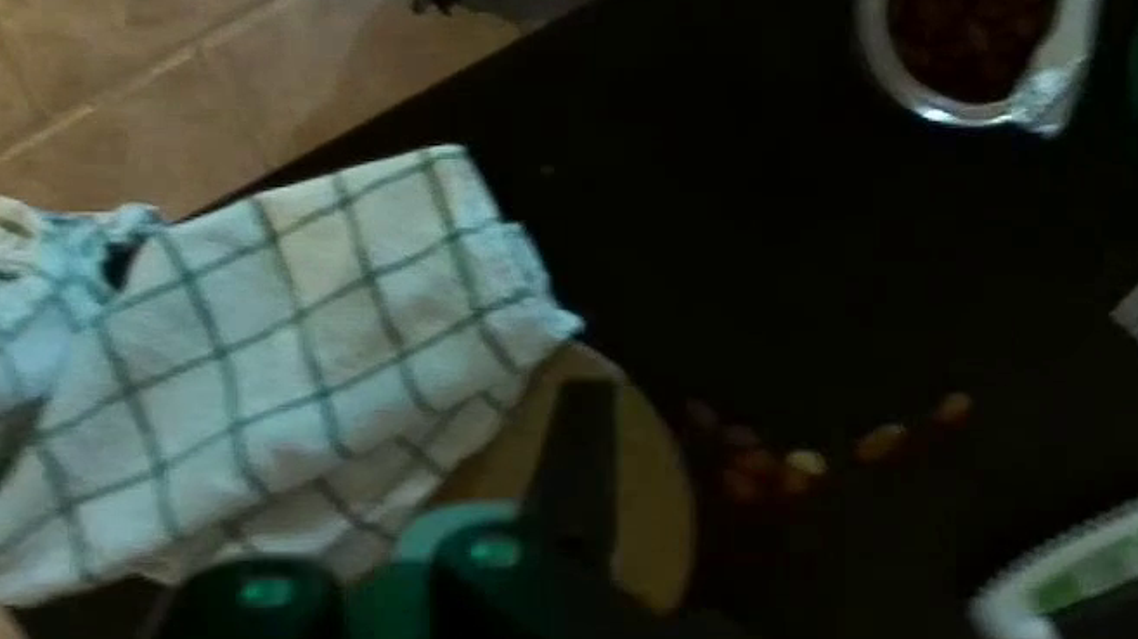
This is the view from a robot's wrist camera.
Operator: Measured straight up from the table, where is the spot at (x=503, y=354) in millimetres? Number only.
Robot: 37
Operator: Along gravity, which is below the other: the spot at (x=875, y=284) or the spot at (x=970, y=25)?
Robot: spot at (x=875, y=284)
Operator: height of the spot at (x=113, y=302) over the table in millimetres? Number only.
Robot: 29
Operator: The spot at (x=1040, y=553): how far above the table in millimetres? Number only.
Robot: 18
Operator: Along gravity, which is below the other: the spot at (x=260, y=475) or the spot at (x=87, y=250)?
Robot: spot at (x=87, y=250)
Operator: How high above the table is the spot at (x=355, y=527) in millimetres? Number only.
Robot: 30
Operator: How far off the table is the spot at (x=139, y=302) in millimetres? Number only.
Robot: 30
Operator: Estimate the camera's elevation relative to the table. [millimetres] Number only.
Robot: 545
